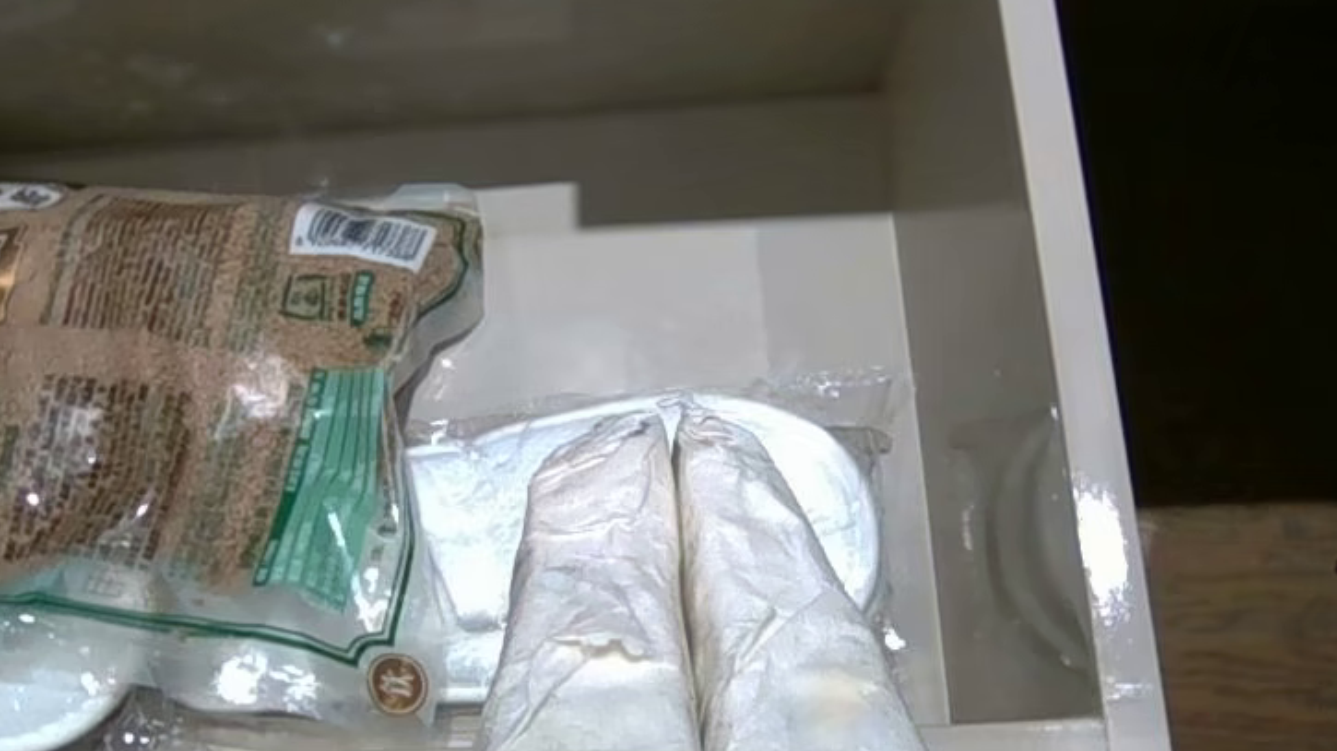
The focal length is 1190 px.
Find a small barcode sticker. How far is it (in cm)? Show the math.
Location: (391, 240)
Edges: (294, 228), (429, 246)
Apparent span = sqrt((429 - 294)^2 + (246 - 228)^2) = 136 px
Physical span: about 5.4 cm
Depth = focal length * physical span / apparent span = 1190 * 5.4 / 136 = 47.2 cm
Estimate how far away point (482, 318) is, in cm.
50.5
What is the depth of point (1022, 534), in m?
0.36
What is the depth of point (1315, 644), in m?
0.86
